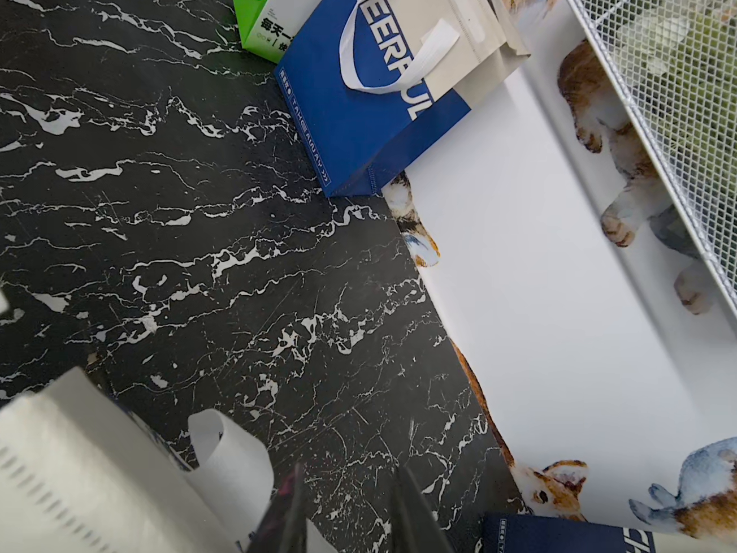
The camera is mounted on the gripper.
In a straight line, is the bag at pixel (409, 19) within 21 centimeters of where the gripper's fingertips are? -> No.
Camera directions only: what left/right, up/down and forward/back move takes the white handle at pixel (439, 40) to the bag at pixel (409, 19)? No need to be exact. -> Left: 3 centimeters, up: 4 centimeters, forward: 3 centimeters.
